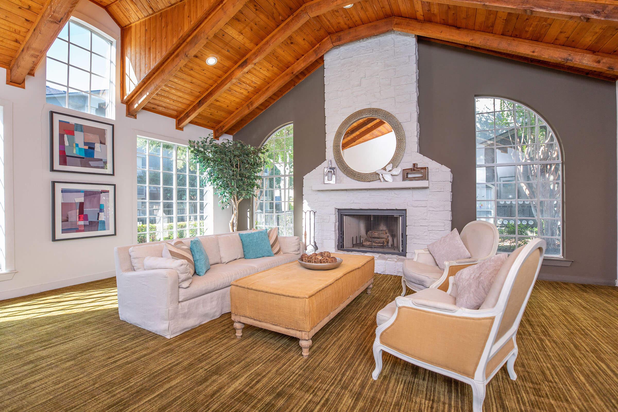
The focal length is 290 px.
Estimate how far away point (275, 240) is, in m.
4.152
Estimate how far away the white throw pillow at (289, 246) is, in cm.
430.5
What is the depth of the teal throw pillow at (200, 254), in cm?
302.1
